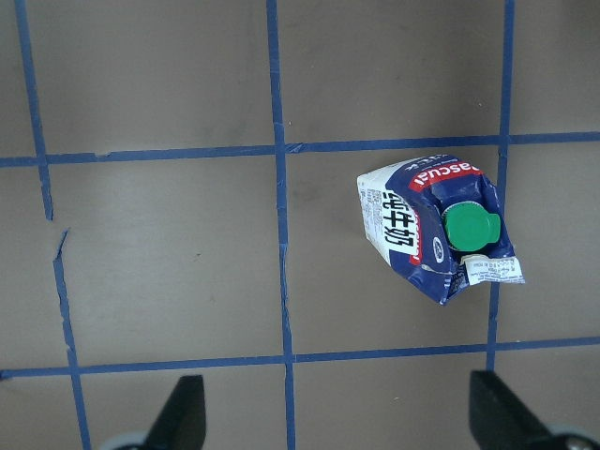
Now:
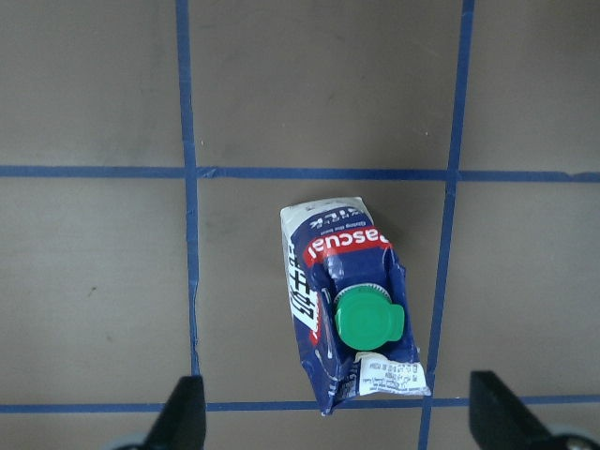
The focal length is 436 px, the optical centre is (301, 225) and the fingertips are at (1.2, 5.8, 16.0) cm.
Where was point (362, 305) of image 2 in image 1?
[466, 215]
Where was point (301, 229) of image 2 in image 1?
[397, 174]
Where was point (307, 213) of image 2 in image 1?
[394, 167]
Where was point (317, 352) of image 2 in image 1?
[423, 265]
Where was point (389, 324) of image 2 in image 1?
[489, 229]
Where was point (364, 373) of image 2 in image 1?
[470, 270]
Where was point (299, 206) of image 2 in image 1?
[376, 170]
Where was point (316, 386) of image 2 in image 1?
[428, 289]
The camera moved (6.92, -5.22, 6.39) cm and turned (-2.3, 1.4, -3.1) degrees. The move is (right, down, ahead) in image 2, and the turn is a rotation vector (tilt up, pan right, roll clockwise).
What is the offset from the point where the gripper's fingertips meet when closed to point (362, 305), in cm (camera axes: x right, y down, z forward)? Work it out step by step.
In image 1: (466, 215)
Lens distortion: small
Without the rotation = (466, 215) rotated by (2.3, -1.4, 3.1) degrees = (455, 206)
Shift in y = 206 − 305 = -99 px
Pixels from centre = 206 − 225 = -19 px
Depth = (focal length × move down − pixels from centre × move ahead) ÷ shift = (436 × (-5.22) − (-19) × 6.39) ÷ (-99) = (-2275.92 − (-121.41)) ÷ (-99) = -2154.51 ÷ (-99) = 21.8 cm
Right of the camera = (x − centre x) × depth ÷ focal length = (362 − 301) × 21.8 ÷ 436 = 3.0 cm
Down from the camera = (y − centre y) × depth ÷ focal length = (305 − 225) × 21.8 ÷ 436 = 4.0 cm
From the fingertips = (right, down, depth) − fingertips = (3.0, 4.0, 21.8) − (1.2, 5.8, 16.0) = (1.8, -1.8, 5.8) cm
Between the fingers? no
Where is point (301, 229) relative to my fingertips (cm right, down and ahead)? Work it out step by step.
In image 1: (397, 174)
Lens distortion: small
Without the rotation = (397, 174) rotated by (2.3, -1.4, 3.1) degrees = (389, 161)
Shift in x = 389 − 301 = 88 px
Pixels from centre = 389 − 301 = 88 px
Depth = (focal length × move right − pixels from centre × move ahead) ÷ shift = (436 × 6.92 − 88 × 6.39) ÷ 88 = (3017.12 − 562.32) ÷ 88 = 2454.8 ÷ 88 = 27.9 cm
Right of the camera = (x − centre x) × depth ÷ focal length = (301 − 301) × 27.9 ÷ 436 = 0.0 cm
Down from the camera = (y − centre y) × depth ÷ focal length = (229 − 225) × 27.9 ÷ 436 = 0.3 cm
From the fingertips = (right, down, depth) − fingertips = (0.0, 0.3, 27.9) − (1.2, 5.8, 16.0) = (-1.2, -5.5, 11.9) cm
Between the fingers? no
